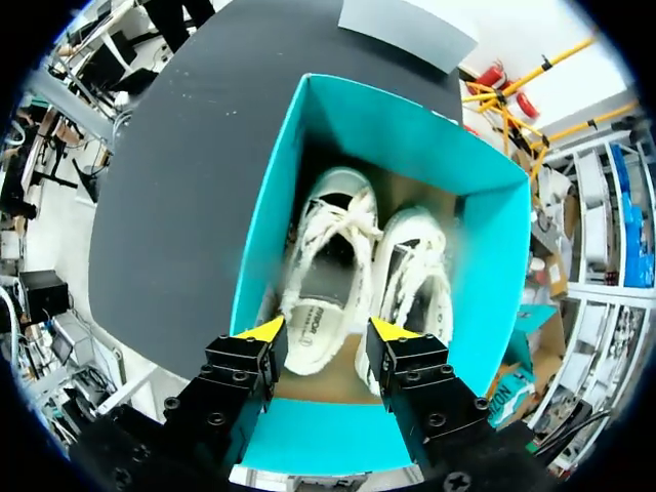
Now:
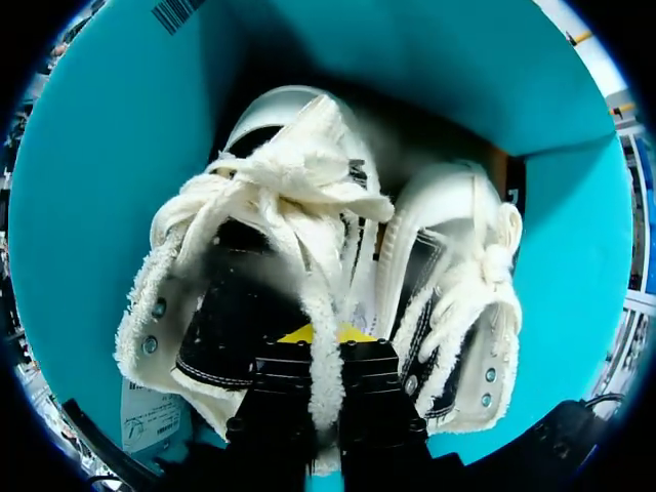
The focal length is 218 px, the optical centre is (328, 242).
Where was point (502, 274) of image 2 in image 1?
[435, 263]
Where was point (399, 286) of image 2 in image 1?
[385, 272]
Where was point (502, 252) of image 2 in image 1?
[435, 253]
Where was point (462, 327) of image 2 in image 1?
[415, 285]
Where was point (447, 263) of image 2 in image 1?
[407, 259]
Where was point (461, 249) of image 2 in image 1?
[414, 252]
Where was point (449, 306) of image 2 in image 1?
[408, 277]
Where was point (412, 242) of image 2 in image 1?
[392, 250]
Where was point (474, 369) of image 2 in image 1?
[431, 315]
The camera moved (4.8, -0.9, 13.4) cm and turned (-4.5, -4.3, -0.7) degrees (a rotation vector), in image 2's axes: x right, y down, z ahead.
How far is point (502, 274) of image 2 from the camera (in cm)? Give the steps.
Same point in image 1: (435, 263)
Lens distortion: too large to triangulate
Estimated depth ≈ 8.7 cm
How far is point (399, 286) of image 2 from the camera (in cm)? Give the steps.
Same point in image 1: (385, 272)
Lens distortion: small
Without the rotation = (385, 272) rotated by (4.5, 4.3, 0.7) degrees = (402, 256)
Parallax in y = 256 − 286 = -30 px
Pixels from centre = 256 − 242 = 14 px
Depth = (focal length × move down − pixels from centre × move ahead) ÷ parallax = (218 × (-0.9) − 14 × 13.4) ÷ (-30) = (-196.2 − 187.6) ÷ (-30) = -383.8 ÷ (-30) = 12.8 cm
